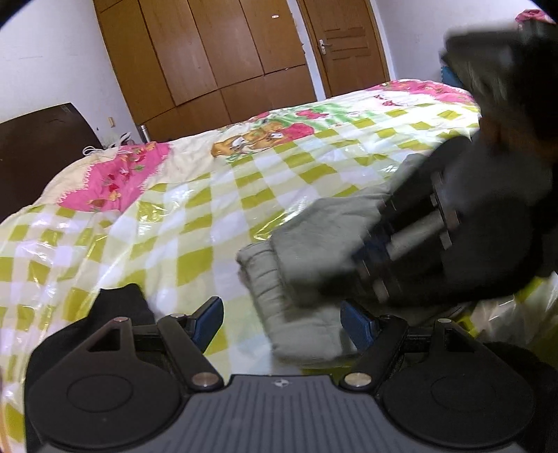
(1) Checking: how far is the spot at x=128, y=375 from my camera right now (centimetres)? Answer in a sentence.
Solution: Looking through the camera, the spot at x=128, y=375 is about 5.5 cm away.
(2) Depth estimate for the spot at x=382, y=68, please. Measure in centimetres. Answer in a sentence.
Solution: From where the picture was taken, the spot at x=382, y=68 is about 245.6 cm away.
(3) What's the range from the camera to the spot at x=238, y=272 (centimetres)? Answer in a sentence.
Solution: The camera is separated from the spot at x=238, y=272 by 29.8 cm.
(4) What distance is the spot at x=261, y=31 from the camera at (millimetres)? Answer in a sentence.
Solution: Along the camera's viewing axis, the spot at x=261, y=31 is 1703 mm out.
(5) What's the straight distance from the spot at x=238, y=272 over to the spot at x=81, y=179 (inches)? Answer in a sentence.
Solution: Taking depth into account, the spot at x=238, y=272 and the spot at x=81, y=179 are 30.0 in apart.
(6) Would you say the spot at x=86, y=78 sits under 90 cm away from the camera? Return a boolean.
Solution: false
